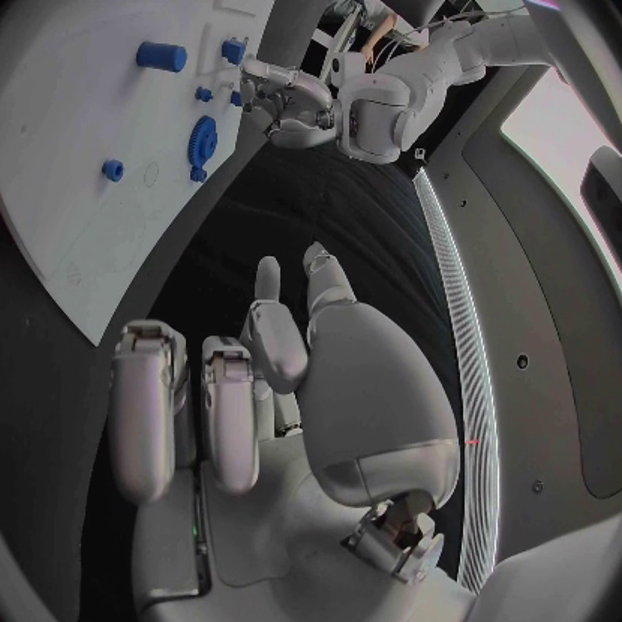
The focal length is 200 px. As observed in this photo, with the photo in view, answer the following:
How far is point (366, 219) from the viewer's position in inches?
50.61

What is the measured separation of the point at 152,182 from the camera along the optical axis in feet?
0.552

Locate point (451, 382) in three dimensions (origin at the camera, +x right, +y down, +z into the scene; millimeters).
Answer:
(928, 370, 1105)

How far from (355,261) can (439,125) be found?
2817 mm

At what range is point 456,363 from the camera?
1.224 metres

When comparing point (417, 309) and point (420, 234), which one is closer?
point (417, 309)

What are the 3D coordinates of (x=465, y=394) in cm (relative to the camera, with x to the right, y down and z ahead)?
(102.8, 43.6, 106.5)

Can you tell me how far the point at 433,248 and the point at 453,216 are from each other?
404mm

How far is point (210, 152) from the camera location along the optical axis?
237mm

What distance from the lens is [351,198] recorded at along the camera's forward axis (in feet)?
4.279

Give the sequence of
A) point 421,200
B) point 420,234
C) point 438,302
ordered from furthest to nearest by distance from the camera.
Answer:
point 421,200
point 420,234
point 438,302

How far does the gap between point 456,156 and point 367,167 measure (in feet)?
4.642

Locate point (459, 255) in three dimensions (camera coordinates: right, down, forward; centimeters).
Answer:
(140.9, -42.8, 159.5)

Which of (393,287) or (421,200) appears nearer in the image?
(393,287)

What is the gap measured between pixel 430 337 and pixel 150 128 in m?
1.396

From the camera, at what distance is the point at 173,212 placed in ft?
0.788

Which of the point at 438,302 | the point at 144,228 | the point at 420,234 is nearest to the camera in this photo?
the point at 144,228

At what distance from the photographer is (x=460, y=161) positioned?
6.124ft

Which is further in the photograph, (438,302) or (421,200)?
(421,200)

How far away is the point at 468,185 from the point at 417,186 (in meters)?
0.978

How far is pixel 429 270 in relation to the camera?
1539 mm

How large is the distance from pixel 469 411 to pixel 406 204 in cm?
172.9

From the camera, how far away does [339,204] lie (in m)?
1.182
